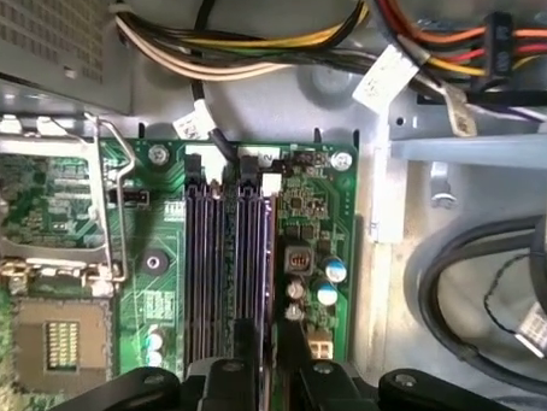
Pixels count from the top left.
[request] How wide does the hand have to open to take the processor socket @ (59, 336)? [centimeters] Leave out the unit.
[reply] 4.0
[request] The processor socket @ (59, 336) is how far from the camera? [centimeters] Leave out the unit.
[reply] 19.7
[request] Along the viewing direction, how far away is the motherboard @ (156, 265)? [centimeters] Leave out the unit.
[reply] 19.3
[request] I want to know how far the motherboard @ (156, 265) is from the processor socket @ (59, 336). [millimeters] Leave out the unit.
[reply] 51
